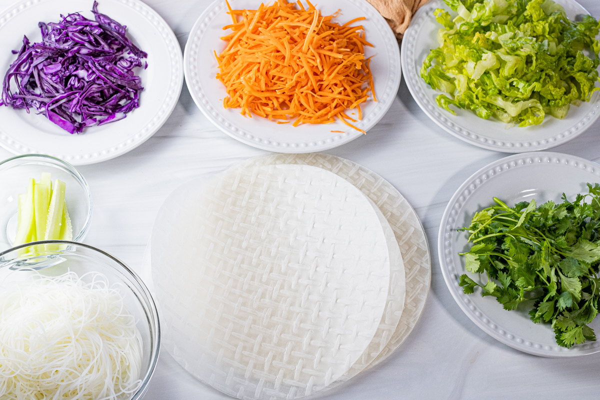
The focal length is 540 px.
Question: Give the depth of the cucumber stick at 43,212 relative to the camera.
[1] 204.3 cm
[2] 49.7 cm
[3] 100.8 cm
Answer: [2]

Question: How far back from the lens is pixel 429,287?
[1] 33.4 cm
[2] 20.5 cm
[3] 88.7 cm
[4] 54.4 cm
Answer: [4]

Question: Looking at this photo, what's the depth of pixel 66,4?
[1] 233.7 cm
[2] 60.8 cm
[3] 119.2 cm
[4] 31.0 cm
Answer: [2]

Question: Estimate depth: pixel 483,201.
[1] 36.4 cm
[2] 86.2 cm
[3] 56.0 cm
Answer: [3]

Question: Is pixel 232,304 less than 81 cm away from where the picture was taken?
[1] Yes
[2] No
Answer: [1]

